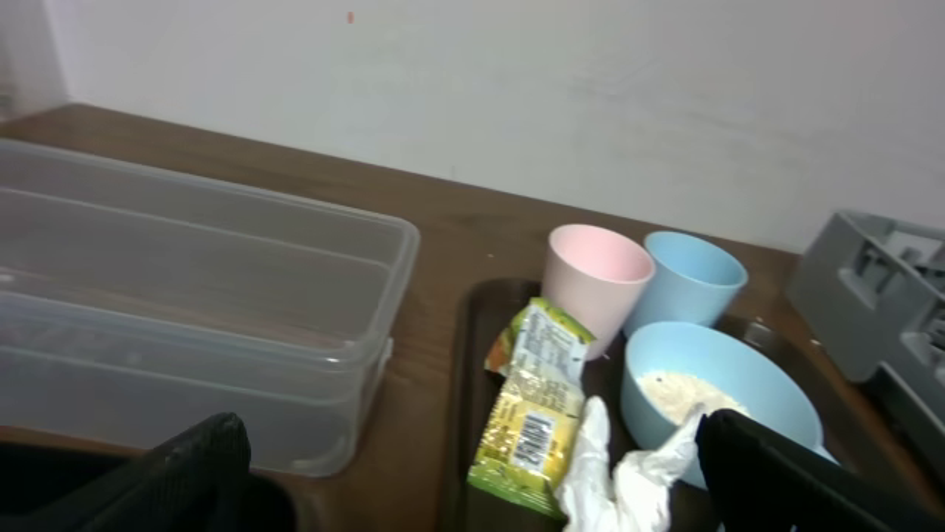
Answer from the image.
How far must you still advance to be level with the dark brown serving tray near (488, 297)? (in cm) Digits only. Answer: 28.7
How far must I translate sideways so my jaws align with the dark brown serving tray? (in cm) Answer: 1.0 to the right
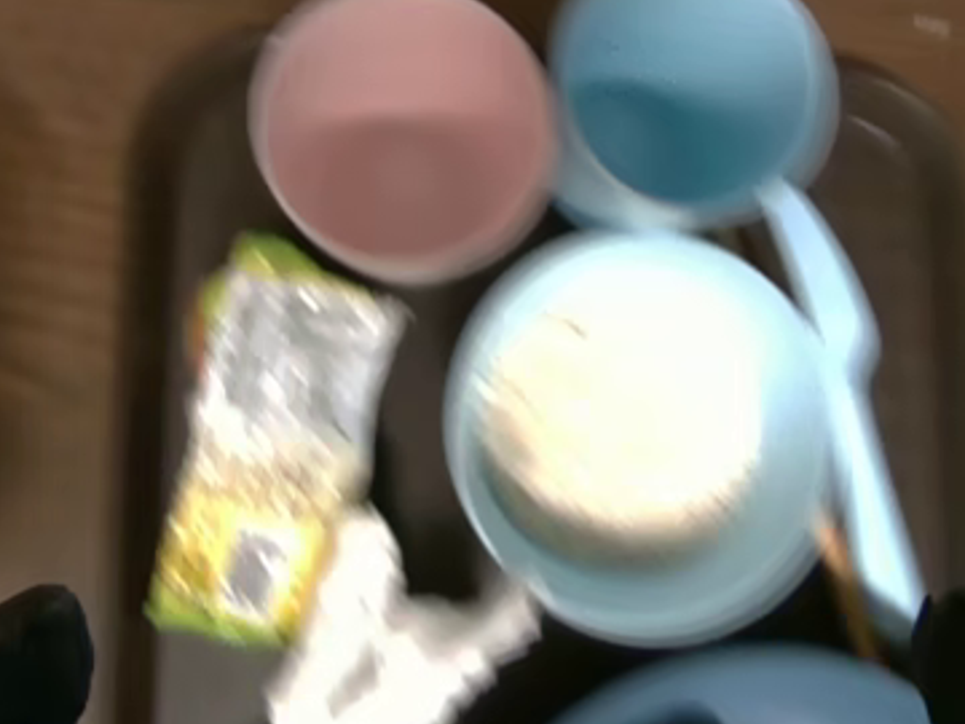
How far must you still advance to be level with the big round dark blue plate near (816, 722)? (in cm) Digits only. Answer: 13.2
How far must I translate sideways so my jaws align with the dark brown serving tray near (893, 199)? (in cm) Answer: 14.5 to the right
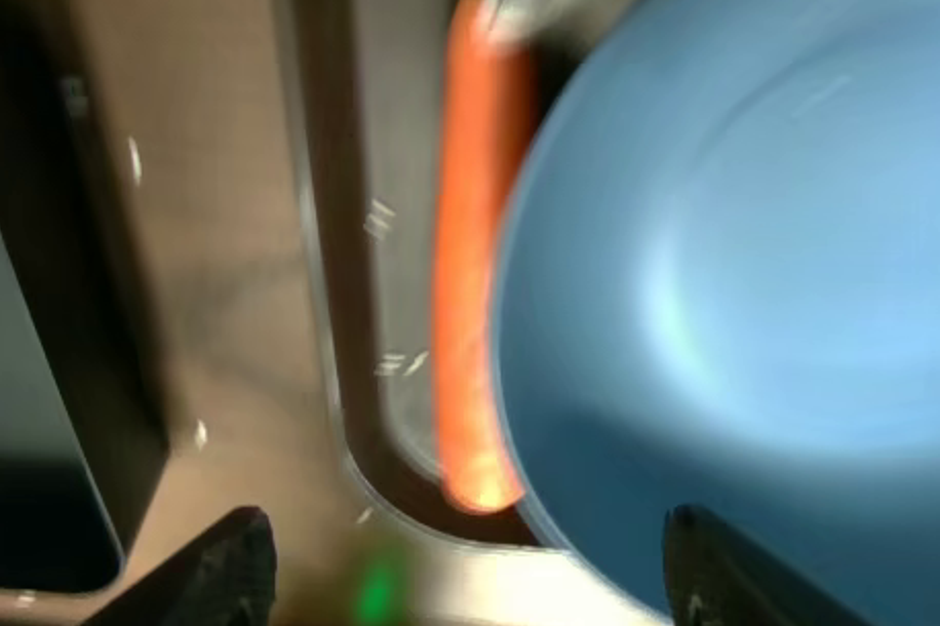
How far must you still advance to be level with the big round dark blue plate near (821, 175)? (in cm) Digits only. Answer: 9.1
How far must I translate sideways so my jaws align with the big round dark blue plate? (in cm) Answer: 8.8 to the right
